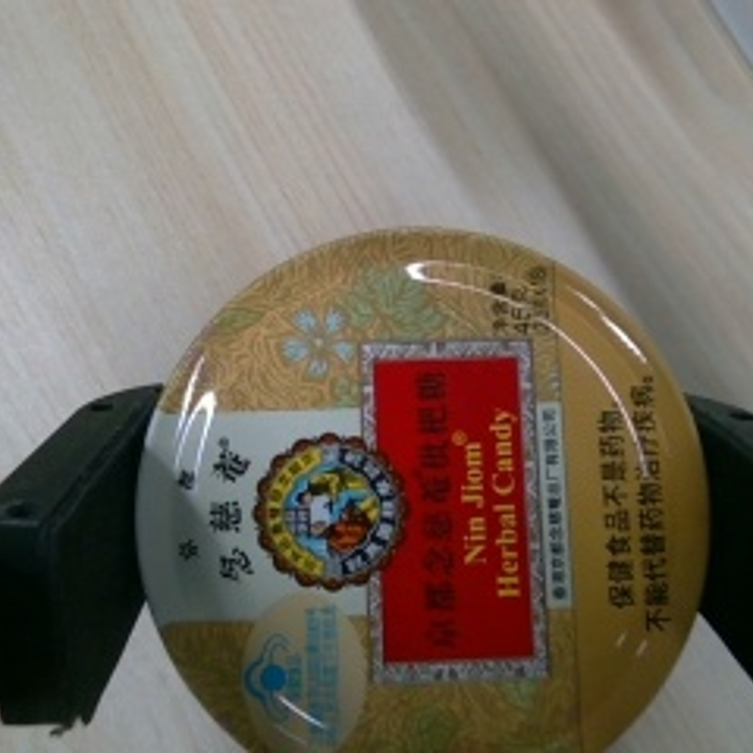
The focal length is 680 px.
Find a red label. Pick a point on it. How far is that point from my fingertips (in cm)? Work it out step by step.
Where the fingertips would meet: at (394, 428), depth ~ 11.2 cm
Red label: at (459, 597), depth ~ 7.1 cm
Forward = object depth - fingertip depth = 7.1 - 11.2 = -4.1 cm
Right of the fingertips ~ 0.4 cm
Down from the fingertips ~ 1.5 cm
Total distance = sqrt(forward**2 + right**2 + down**2) = sqrt((-4.1)**2 + 0.4**2 + 1.5**2) = 4.4 cm
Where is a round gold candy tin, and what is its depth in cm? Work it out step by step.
Position in the image: (421, 484)
Edges: (142, 489), (704, 489)
Apparent size = 704 - 142 = 562 px
Real size ~ 6.0 cm
Depth = focal length * real size / apparent size = 680 * 6.0 / 562 = 7.3 cm
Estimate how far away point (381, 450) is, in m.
0.072
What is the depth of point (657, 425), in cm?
7.3
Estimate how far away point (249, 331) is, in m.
0.073
